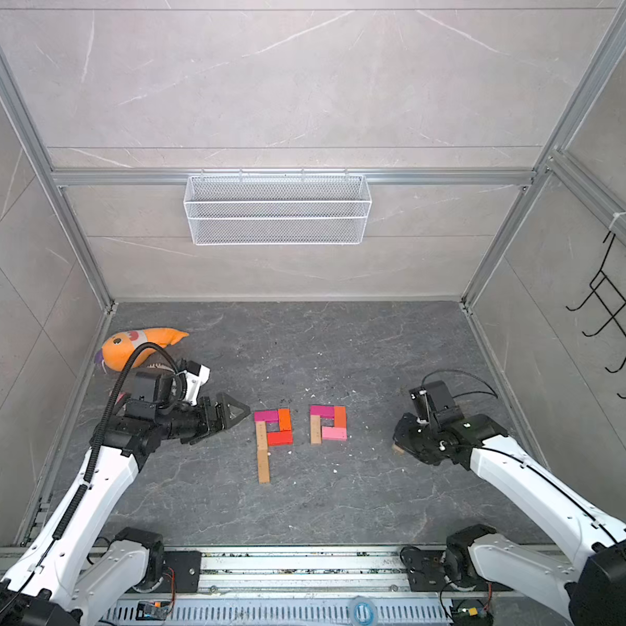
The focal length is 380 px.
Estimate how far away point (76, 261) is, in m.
1.102
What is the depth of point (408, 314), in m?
1.207
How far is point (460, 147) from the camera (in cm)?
90.0
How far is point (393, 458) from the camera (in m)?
0.906
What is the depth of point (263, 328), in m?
1.163
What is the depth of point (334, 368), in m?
1.070
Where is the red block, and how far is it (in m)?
(283, 436), 0.934 m
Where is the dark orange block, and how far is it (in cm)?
(340, 414), 96.5 cm
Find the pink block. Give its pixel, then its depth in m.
(328, 433), 0.928 m
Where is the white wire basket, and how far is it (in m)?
(255, 217), 0.952 m
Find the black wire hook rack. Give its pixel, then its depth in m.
(618, 310), 0.737 m
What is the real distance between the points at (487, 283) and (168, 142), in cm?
100.8
